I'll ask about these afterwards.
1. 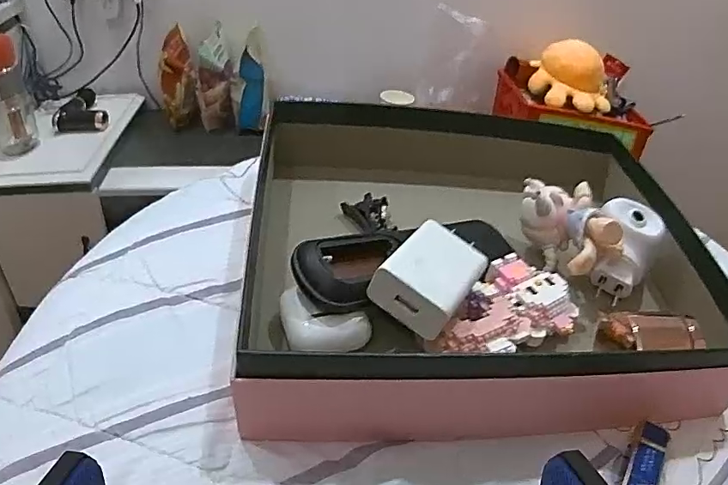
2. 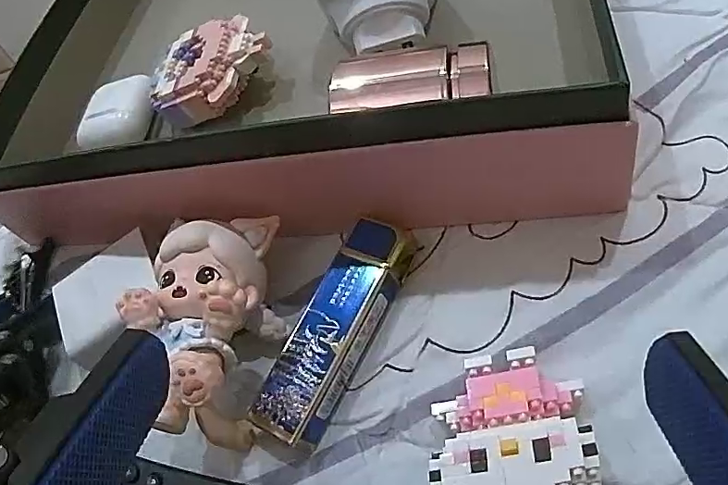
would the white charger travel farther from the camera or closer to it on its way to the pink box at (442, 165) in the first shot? farther
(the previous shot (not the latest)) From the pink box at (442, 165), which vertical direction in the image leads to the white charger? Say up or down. down
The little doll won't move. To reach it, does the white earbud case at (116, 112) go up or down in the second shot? down
